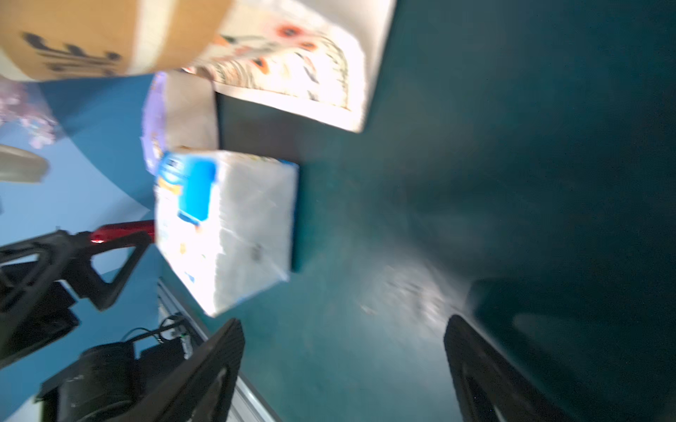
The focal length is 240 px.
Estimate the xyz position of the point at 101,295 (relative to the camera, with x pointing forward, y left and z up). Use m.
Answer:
(0.237, 0.236, -0.085)

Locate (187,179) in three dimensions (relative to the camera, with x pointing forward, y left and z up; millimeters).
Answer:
(163, 103, 16)

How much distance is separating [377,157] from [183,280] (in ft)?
0.520

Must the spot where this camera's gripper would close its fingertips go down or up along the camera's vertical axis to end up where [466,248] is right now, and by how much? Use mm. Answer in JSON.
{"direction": "up", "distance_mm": 33}

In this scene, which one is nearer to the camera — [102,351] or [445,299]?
[445,299]

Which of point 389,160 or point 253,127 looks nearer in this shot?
point 389,160

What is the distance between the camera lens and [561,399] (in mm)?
84

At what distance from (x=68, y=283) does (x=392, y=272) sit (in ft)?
1.002

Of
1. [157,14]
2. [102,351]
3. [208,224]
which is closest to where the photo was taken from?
[157,14]

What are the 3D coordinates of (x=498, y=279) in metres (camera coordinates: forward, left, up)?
(0.096, -0.066, -0.028)

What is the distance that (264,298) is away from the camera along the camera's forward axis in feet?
0.734

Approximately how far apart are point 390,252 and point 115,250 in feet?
1.016

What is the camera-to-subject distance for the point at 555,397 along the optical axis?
0.085m

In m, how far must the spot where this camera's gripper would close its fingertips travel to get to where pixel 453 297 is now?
0.052

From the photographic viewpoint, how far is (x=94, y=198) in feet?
1.764

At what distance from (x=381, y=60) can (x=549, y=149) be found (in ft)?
0.295

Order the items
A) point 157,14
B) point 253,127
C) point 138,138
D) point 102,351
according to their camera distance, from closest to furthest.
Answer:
point 157,14 → point 253,127 → point 102,351 → point 138,138

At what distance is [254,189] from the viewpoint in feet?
0.495

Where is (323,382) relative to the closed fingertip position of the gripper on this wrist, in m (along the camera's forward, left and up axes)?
(0.075, 0.014, -0.068)

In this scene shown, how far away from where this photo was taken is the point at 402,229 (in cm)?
12.5

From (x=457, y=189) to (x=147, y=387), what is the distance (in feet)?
1.480

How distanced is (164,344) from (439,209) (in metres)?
0.466

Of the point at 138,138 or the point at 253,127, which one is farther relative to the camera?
the point at 138,138

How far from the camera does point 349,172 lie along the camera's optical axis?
0.149 meters

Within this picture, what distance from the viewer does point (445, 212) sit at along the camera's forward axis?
110mm

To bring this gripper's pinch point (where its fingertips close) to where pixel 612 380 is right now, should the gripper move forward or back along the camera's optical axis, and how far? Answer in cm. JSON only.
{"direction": "back", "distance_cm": 1.9}

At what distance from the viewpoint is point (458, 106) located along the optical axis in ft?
0.346
